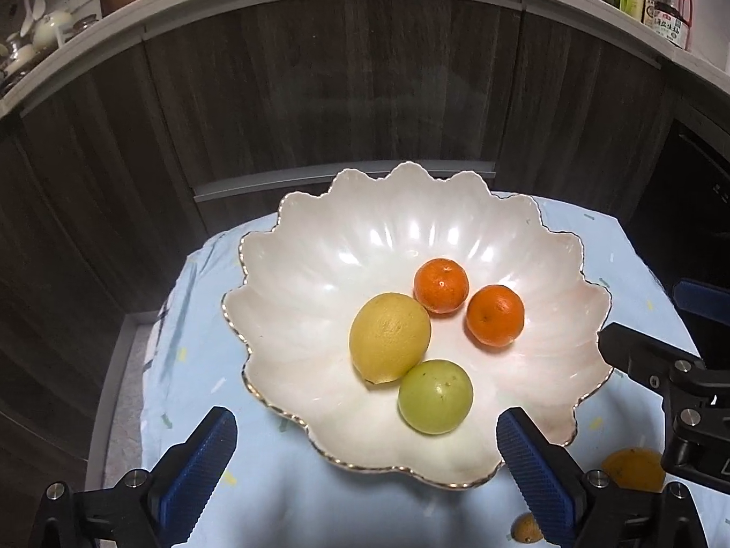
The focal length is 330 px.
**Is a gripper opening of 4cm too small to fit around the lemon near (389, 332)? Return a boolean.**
True

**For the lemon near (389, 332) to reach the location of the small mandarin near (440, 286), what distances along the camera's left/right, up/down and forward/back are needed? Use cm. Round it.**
right: 4 / up: 3 / forward: 4

